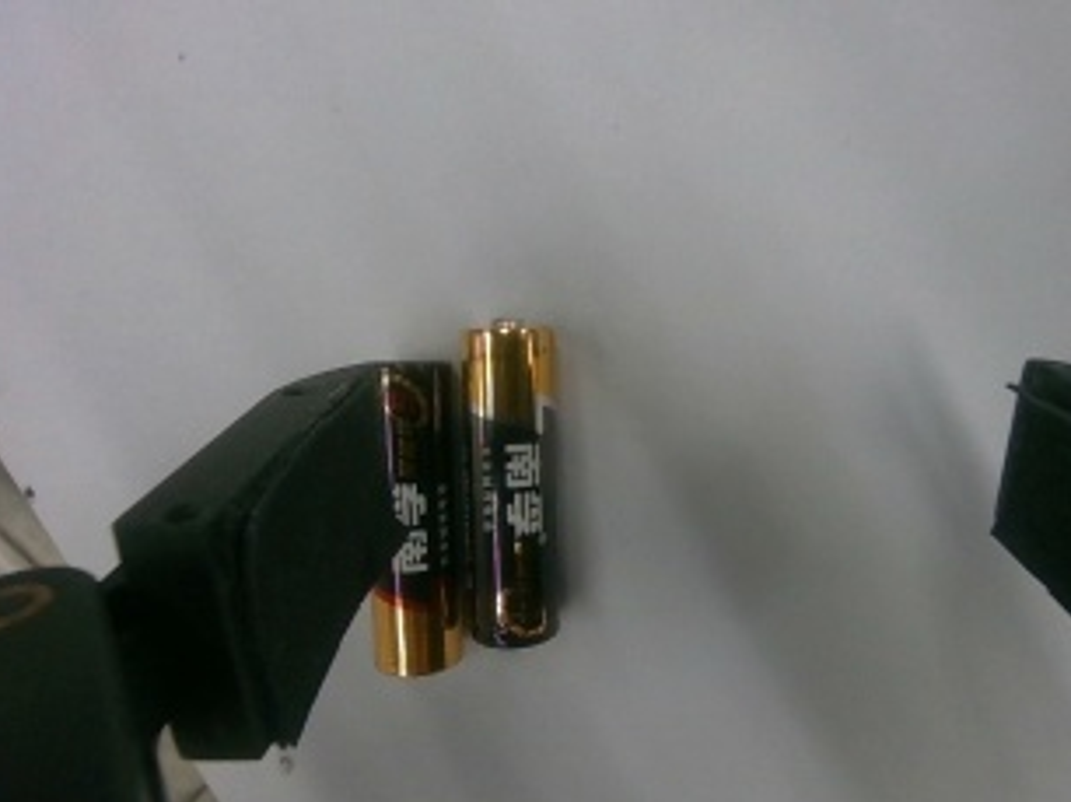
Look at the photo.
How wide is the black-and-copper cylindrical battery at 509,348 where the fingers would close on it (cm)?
1.3 centimetres
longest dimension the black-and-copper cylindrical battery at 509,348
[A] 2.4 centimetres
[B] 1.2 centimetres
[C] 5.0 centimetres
C
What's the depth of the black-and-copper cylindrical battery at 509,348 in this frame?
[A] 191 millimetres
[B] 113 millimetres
B
